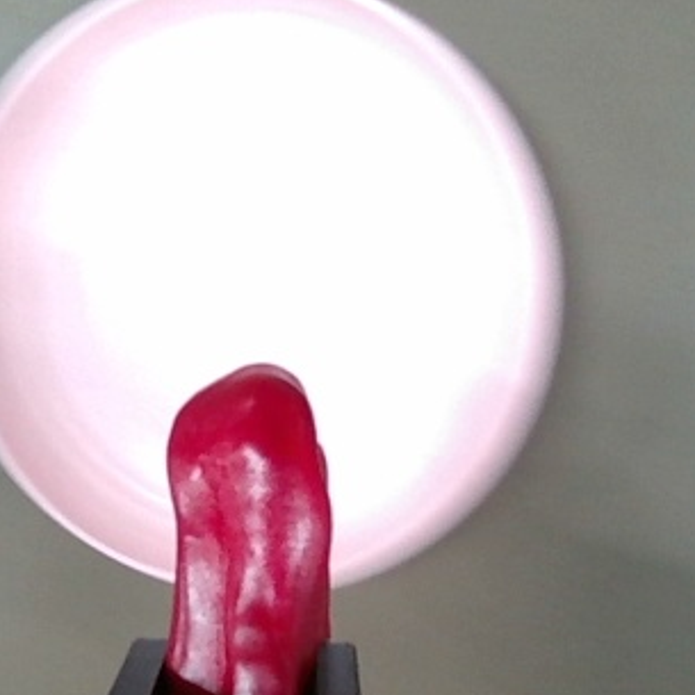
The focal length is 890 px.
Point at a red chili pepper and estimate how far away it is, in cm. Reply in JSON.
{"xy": [247, 463], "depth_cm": 13.1}
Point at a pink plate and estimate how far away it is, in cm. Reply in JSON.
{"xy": [235, 167], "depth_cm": 29.4}
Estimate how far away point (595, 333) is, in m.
0.285
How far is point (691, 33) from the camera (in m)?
0.268
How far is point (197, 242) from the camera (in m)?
0.300
